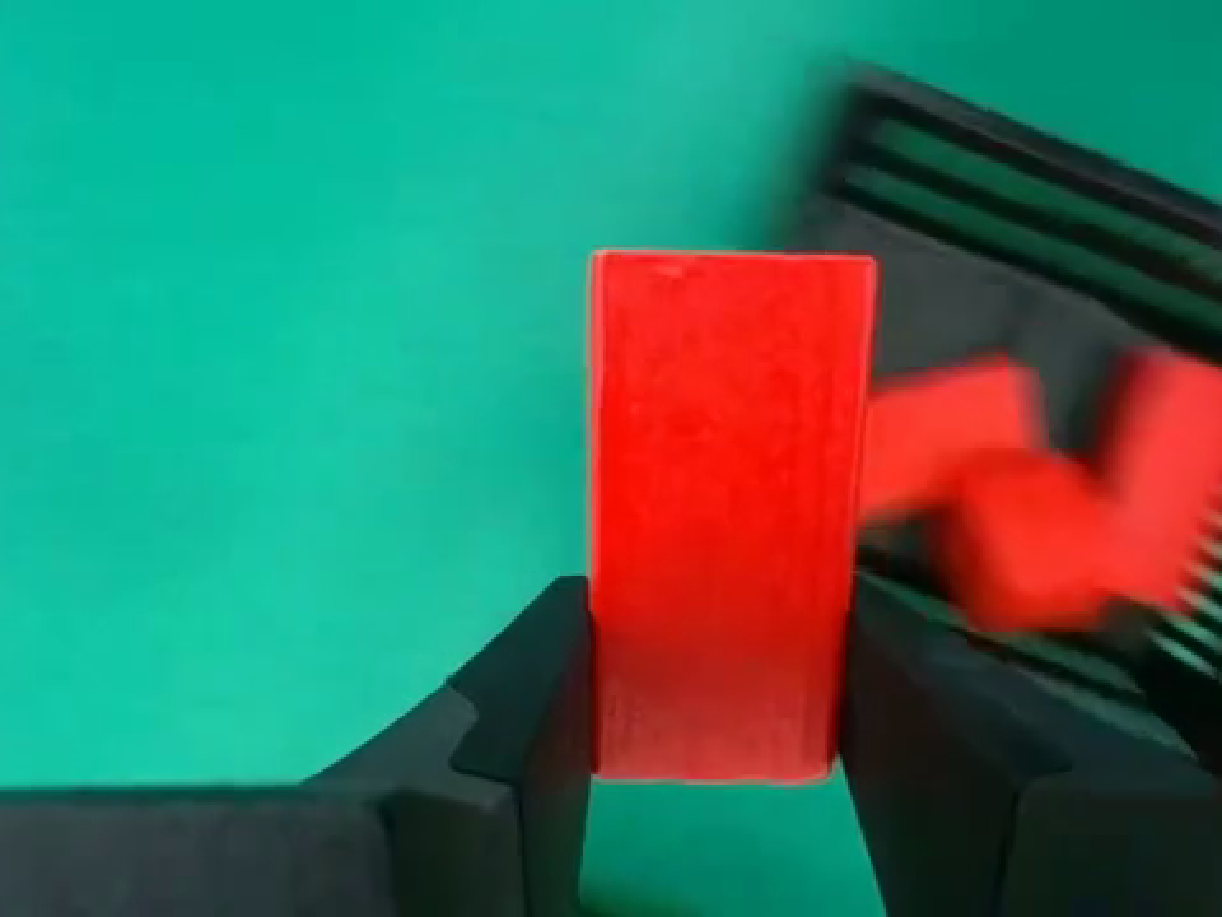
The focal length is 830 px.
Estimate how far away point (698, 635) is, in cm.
9.2
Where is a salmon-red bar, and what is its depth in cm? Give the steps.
Position in the image: (729, 332)
Opposite edges: (725, 781), (733, 256)
Span in pixels = √((733 − 725)² + (781 − 256)²) = 525 px
Actual span ≈ 5.9 cm
Distance = focal length × actual span / span in pixels = 830 × 5.9 / 525 = 9.3 cm
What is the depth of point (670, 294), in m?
0.085
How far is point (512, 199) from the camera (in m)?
0.220
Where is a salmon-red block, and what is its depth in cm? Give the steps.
Position in the image: (1192, 419)
Opposite edges: (1128, 597), (1211, 364)
Span in pixels = √((1211 − 1128)² + (597 − 364)²) = 247 px
Actual span ≈ 6.2 cm
Distance = focal length × actual span / span in pixels = 830 × 6.2 / 247 = 20.8 cm
